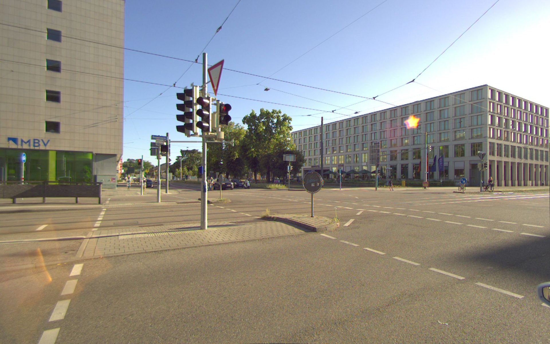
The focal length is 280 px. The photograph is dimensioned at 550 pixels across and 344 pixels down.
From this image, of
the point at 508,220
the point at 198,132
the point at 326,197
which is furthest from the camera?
the point at 326,197

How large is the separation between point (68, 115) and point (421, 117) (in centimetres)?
7987

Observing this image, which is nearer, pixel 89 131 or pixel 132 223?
pixel 132 223

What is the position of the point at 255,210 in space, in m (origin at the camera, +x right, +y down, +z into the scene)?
(-0.87, 1.42, 11.36)

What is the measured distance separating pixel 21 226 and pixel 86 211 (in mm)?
3251

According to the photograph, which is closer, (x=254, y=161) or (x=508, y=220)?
(x=508, y=220)

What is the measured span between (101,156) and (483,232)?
125 feet

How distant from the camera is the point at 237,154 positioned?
262ft

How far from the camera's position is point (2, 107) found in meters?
29.5

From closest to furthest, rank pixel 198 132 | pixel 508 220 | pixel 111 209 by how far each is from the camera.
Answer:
pixel 198 132 → pixel 508 220 → pixel 111 209

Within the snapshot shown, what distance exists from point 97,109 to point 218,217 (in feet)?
106

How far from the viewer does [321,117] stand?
50.8 metres

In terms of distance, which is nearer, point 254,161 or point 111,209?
point 111,209

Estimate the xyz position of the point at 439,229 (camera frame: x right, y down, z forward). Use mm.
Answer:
(4381, 1434, 7604)

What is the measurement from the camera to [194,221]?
8.28m

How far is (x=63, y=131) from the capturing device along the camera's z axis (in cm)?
3204

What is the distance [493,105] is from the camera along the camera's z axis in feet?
223

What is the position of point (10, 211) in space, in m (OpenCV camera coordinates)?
(-10.02, 1.37, 10.61)

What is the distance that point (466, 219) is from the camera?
928 centimetres

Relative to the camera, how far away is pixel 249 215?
9.87m

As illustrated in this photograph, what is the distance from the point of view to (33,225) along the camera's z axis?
25.0 ft

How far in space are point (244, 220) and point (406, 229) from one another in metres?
4.47

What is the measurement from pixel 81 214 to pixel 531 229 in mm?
13980
